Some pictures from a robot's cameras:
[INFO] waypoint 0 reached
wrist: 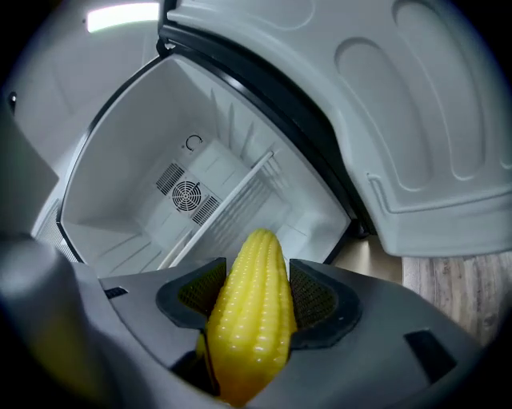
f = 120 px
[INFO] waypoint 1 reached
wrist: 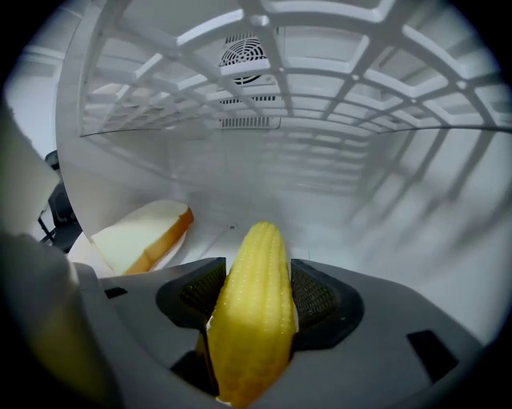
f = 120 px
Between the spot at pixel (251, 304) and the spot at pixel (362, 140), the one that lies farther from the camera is the spot at pixel (362, 140).
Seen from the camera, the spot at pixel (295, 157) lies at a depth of 14 centimetres.
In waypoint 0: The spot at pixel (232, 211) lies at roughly 33 centimetres from the camera.
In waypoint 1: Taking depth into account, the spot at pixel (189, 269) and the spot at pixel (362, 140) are 20 centimetres apart.
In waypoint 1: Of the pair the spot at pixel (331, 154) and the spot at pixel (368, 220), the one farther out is the spot at pixel (331, 154).
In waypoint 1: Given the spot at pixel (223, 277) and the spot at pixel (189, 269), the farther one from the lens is the spot at pixel (223, 277).
